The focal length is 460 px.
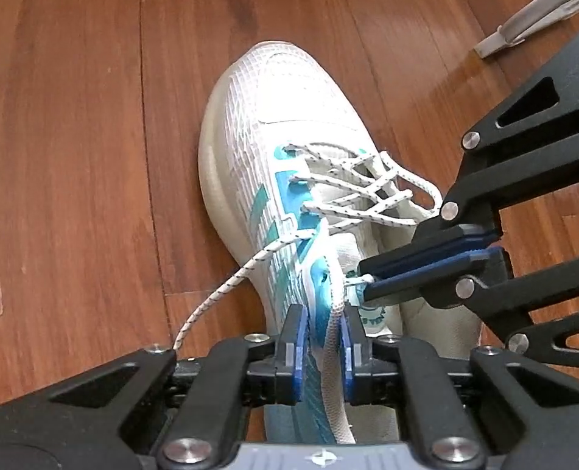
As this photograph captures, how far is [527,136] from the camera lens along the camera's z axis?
139 mm

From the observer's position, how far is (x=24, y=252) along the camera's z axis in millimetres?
211

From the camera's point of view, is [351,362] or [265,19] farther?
[265,19]

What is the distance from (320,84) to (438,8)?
27.0 centimetres

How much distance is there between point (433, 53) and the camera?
0.387 meters

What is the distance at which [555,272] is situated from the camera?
120 mm

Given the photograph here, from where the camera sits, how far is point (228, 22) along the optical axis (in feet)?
1.010

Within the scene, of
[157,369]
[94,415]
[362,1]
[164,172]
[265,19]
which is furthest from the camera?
[362,1]

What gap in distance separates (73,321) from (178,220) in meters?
0.081

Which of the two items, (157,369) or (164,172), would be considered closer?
(157,369)

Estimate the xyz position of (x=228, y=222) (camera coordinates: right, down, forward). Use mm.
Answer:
(-32, -6, 238)

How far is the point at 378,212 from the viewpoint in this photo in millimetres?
206

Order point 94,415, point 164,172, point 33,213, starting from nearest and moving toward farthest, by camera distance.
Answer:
point 94,415
point 33,213
point 164,172

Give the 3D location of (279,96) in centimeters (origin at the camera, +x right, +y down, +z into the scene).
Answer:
(-0.6, -7.2, 22.9)

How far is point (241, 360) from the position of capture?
10.1 centimetres

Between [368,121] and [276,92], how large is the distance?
0.116 metres

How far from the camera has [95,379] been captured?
0.082m

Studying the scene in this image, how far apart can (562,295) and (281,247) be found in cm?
10.6

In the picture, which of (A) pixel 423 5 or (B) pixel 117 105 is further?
(A) pixel 423 5

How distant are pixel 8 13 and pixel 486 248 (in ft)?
1.057

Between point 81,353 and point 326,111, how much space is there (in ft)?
0.587

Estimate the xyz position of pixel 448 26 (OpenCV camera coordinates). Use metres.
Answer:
(0.162, -0.214, 0.414)

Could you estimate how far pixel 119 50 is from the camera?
0.268 m
